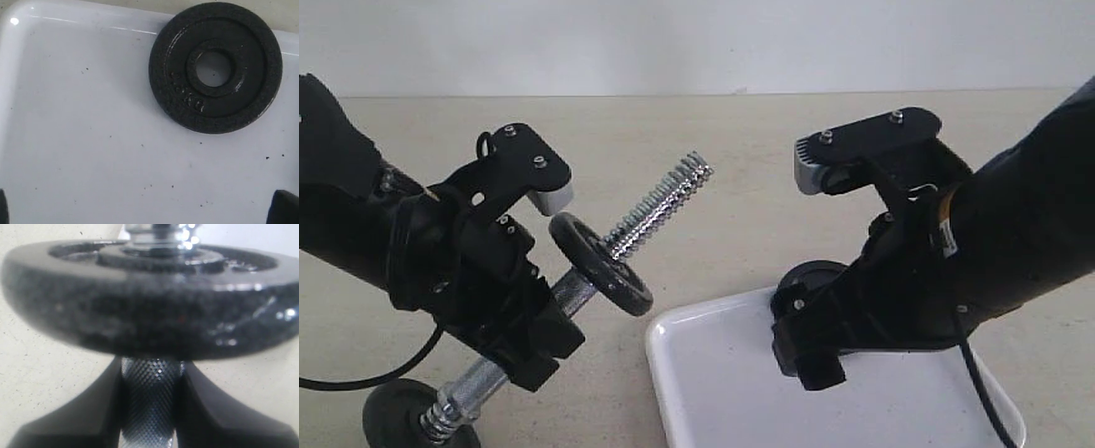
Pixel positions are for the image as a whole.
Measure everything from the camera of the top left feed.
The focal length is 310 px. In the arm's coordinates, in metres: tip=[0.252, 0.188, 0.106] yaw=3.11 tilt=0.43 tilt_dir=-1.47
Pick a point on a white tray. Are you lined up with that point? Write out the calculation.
White tray: pixel (100, 148)
Going straight down, the gripper lands at: (146, 183)
Offset right in the picture ≈ -0.035 m
Offset up in the picture ≈ 0.024 m
Picture right, in the arm's axes = (cos(yaw), sin(yaw)) = (cos(3.11), sin(3.11)) = (-1.000, 0.032)
Picture up, in the arm's axes = (-sin(yaw), cos(yaw)) = (-0.032, -1.000)
Move = offset right × picture right + offset up × picture up = -0.035 × (-1.000, 0.032) + 0.024 × (-0.032, -1.000) = (0.034, -0.025) m
Goal = tip + move = (0.252, 0.188) + (0.034, -0.025) = (0.286, 0.163) m
Distance to move = √(0.034² + (-0.025)²) = 0.042 m
Lined up (within 0.02 m)? 0.042 ≥ 0.02, so no
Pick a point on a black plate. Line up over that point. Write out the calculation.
Black plate: pixel (215, 67)
Going straight down, the gripper lands at: (146, 183)
Offset right in the picture ≈ 0.048 m
Offset up in the picture ≈ 0.083 m
Picture right, in the arm's axes = (cos(yaw), sin(yaw)) = (cos(3.11), sin(3.11)) = (-1.000, 0.032)
Picture up, in the arm's axes = (-sin(yaw), cos(yaw)) = (-0.032, -1.000)
Move = offset right × picture right + offset up × picture up = 0.048 × (-1.000, 0.032) + 0.083 × (-0.032, -1.000) = (-0.051, -0.081) m
Goal = tip + move = (0.252, 0.188) + (-0.051, -0.081) = (0.201, 0.107) m
Distance to move = √((-0.051)² + (-0.081)²) = 0.096 m
Lined up before the move (within 0.02 m)? 0.096 ≥ 0.02, so no
